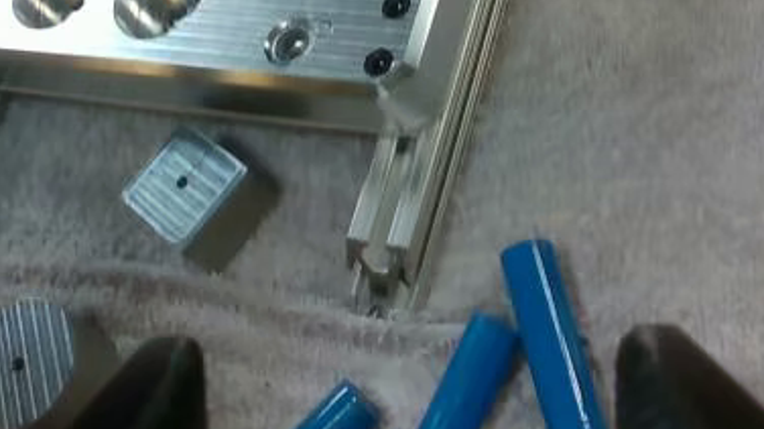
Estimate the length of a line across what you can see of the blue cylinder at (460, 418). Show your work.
Physical size ≈ 1.7 cm
Edge pixels: (430, 404), (480, 428)
Size in pixels = √((480 - 430)² + (428 - 404)²) = 55 px
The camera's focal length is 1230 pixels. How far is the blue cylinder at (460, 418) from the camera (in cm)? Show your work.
Distance from the camera = focal length × physical size / size in pixels = 1230 × 1.7 / 55 = 38.0 cm
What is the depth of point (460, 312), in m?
0.42
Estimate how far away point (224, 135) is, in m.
0.50
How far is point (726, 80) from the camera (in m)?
0.42
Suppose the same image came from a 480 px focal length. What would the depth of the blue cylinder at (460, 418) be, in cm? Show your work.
Distance from the camera = focal length × physical size / size in pixels = 480 × 1.7 / 55 = 14.8 cm
